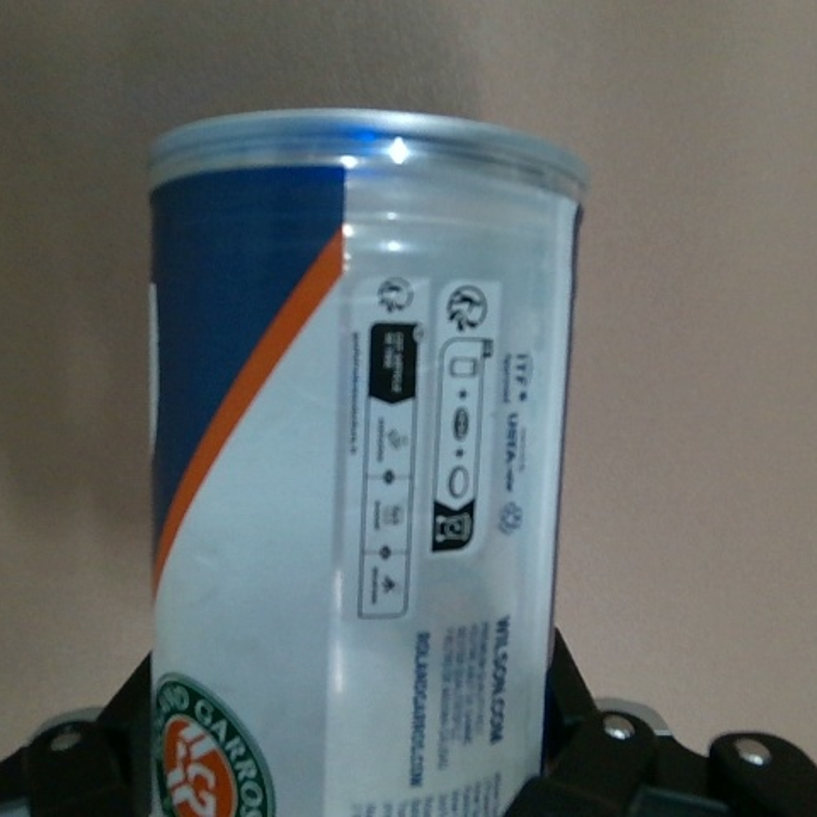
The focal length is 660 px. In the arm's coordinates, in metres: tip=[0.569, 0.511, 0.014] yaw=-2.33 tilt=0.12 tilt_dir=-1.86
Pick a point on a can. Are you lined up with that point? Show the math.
Can: at (361, 268)
Going straight down, the gripper lands at: (359, 623)
Offset right in the picture ≈ -0.001 m
Offset up in the picture ≈ 0.084 m
Picture right, in the arm's axes = (cos(yaw), sin(yaw)) = (cos(-2.33), sin(-2.33)) = (-0.688, -0.725)
Picture up, in the arm's axes = (-sin(yaw), cos(yaw)) = (0.725, -0.688)
Move = offset right × picture right + offset up × picture up = -0.001 × (-0.688, -0.725) + 0.084 × (0.725, -0.688) = (0.062, -0.057) m
Target = tip + move = (0.569, 0.511) + (0.062, -0.057) = (0.631, 0.454) m
Length of the move = √(0.062² + (-0.057)²) = 0.084 m
Lined up (within 0.02 m)? 0.084 ≥ 0.02, so no
